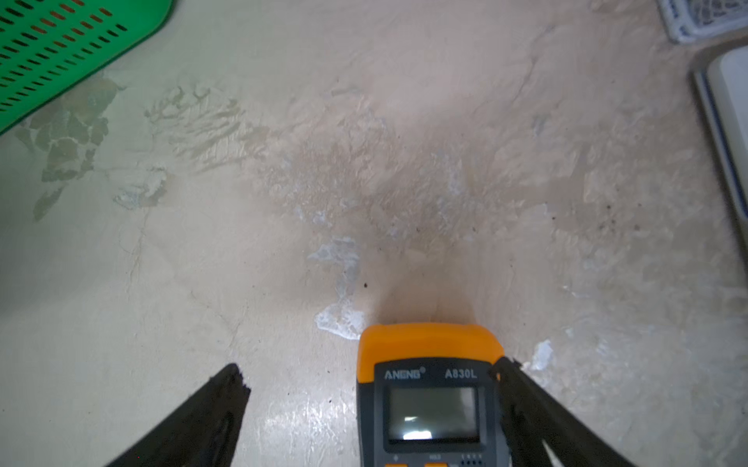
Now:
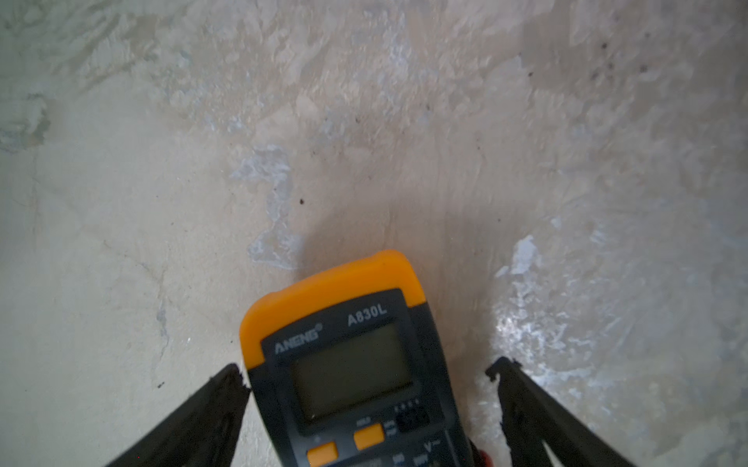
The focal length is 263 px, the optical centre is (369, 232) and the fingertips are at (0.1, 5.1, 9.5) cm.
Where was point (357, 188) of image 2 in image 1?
[412, 281]
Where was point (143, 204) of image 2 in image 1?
[232, 267]
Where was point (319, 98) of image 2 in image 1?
[389, 208]
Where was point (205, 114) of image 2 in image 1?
[296, 206]
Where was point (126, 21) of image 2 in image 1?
[244, 128]
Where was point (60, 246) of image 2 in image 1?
[152, 290]
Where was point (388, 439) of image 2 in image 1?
out of view
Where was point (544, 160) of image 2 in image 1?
[561, 283]
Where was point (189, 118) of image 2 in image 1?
[282, 206]
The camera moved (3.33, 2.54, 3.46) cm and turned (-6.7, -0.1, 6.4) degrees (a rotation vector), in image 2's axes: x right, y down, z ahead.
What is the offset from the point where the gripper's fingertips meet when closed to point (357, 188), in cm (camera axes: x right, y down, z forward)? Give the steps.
In image 1: (412, 281)
Lens distortion: small
Without the rotation = (412, 281) rotated by (6.7, 0.1, -6.4) degrees = (415, 245)
Disparity in x = 415 - 357 = 58 px
Pixels from centre = 415 - 369 = 46 px
Depth = (focal length · move right - pixels from centre · move ahead) / disparity = (263 · 3.33 - 46 · 3.46) / 58 = (875.79 - 159.16) / 58 = 716.63 / 58 = 12.4 cm
Right of the camera ≈ -0.5 cm
Down from the camera ≈ -1.9 cm
Offset = (right, down, depth) - fingertips = (-0.5, -1.9, 12.4) - (0.1, 5.1, 9.5) = (-0.6, -7.0, 2.9) cm
Between the fingers? no
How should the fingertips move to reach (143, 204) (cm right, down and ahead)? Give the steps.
In image 1: (232, 267)
Lens distortion: small
Without the rotation = (232, 267) rotated by (6.7, 0.1, -6.4) degrees = (237, 251)
Disparity in x = 237 - 143 = 94 px
Pixels from centre = 237 - 369 = -132 px
Depth = (focal length · move right - pixels from centre · move ahead) / disparity = (263 · 3.33 - (-132) · 3.46) / 94 = (875.79 - (-456.72)) / 94 = 1332.51 / 94 = 14.2 cm
Right of the camera = (x - centre x) · depth / focal length = (143 - 369) · 14.2 / 263 = -12.2 cm
Down from the camera = (y - centre y) · depth / focal length = (204 - 232) · 14.2 / 263 = -1.5 cm
Offset = (right, down, depth) - fingertips = (-12.2, -1.5, 14.2) - (0.1, 5.1, 9.5) = (-12.3, -6.6, 4.7) cm
Between the fingers? no
